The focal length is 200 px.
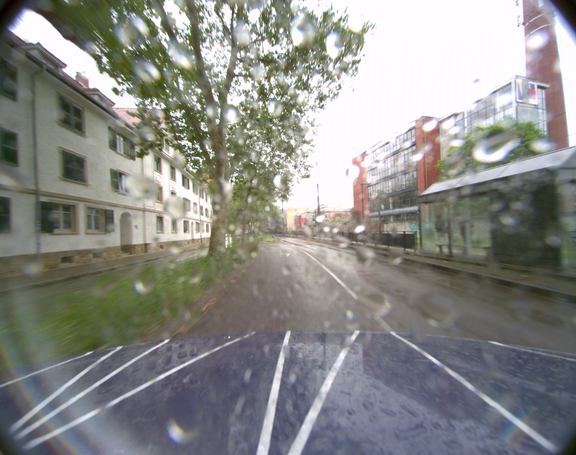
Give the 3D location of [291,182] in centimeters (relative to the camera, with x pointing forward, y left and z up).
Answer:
(1599, -21, 373)

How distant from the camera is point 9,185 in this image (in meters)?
8.72

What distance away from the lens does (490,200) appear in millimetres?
6207

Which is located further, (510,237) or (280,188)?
(280,188)

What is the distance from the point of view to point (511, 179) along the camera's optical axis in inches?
231

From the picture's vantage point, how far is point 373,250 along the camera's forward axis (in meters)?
12.5

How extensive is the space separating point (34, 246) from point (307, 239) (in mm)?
24504

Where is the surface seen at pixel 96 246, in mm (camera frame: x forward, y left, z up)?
(12698, 12106, -1045)

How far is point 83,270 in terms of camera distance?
1037 centimetres

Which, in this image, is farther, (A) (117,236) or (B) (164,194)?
(B) (164,194)

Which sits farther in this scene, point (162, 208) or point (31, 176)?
point (162, 208)

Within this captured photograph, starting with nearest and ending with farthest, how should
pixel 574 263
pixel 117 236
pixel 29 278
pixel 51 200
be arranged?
pixel 574 263
pixel 29 278
pixel 51 200
pixel 117 236

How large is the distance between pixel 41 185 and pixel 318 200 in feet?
74.8

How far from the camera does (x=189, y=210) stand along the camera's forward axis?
2774 cm

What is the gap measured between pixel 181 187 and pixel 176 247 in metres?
7.52

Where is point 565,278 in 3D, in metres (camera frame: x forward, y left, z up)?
(4.81, -6.58, -1.15)

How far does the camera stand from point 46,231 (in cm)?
991

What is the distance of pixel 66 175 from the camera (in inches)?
434

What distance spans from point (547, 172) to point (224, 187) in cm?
1015

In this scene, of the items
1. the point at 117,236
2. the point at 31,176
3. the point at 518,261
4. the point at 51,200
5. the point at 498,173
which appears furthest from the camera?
the point at 117,236

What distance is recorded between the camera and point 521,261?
219 inches

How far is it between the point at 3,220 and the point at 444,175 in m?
36.7

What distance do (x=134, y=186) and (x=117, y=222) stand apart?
3.49 m
